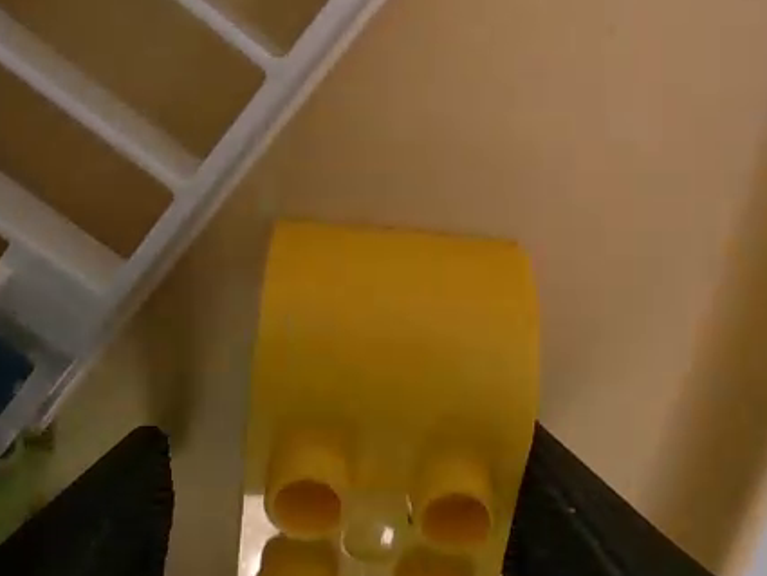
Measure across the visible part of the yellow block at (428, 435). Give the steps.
Real span ~ 3.1 cm
Opposite edges: (247, 424), (530, 442)
Span in the image = sqrt((530 - 247)**2 + (442 - 424)**2) = 284 px
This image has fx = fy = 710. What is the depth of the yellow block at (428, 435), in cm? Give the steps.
Depth = focal length * real span / span in the image = 710 * 3.1 / 284 = 7.8 cm
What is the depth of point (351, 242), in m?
0.084
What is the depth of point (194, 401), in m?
0.100
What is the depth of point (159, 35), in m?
0.083
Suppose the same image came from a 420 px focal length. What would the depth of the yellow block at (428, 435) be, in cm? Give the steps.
Depth = focal length * real span / span in the image = 420 * 3.1 / 284 = 4.6 cm
